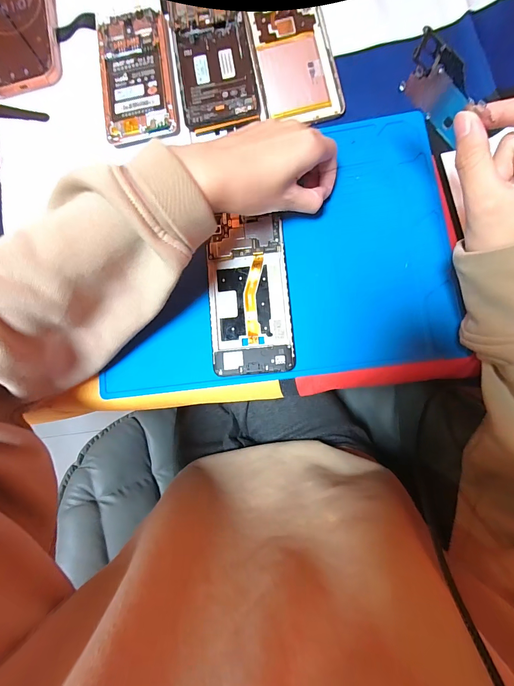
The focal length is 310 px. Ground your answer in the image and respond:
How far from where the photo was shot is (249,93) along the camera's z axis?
0.30 metres

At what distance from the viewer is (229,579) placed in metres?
0.26

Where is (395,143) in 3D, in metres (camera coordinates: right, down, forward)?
(0.127, -0.182, 0.291)

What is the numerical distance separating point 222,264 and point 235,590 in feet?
0.91

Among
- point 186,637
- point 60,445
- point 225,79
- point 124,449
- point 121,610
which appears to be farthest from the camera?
point 60,445

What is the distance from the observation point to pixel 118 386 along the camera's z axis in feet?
0.92

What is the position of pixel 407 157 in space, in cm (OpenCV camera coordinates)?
(13.6, -16.8, 28.8)

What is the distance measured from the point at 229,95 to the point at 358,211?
0.554ft

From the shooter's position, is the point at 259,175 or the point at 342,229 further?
the point at 342,229

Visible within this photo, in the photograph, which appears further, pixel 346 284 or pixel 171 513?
pixel 171 513

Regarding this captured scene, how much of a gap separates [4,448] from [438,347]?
32.3 cm

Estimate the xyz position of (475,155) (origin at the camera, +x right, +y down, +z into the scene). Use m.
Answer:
(0.131, -0.111, 0.191)

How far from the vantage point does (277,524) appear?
1.107 ft

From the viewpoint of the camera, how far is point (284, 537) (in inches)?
12.54

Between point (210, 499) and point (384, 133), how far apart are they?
424mm

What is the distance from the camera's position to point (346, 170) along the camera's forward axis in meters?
0.29

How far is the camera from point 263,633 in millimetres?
202

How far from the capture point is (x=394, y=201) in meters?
0.28

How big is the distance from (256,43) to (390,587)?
52.1cm

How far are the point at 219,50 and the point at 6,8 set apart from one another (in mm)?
243

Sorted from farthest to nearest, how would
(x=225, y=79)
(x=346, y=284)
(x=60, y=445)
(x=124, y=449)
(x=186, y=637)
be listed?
(x=60, y=445) → (x=124, y=449) → (x=225, y=79) → (x=346, y=284) → (x=186, y=637)

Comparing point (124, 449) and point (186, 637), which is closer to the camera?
point (186, 637)

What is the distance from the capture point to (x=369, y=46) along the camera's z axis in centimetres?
30.6
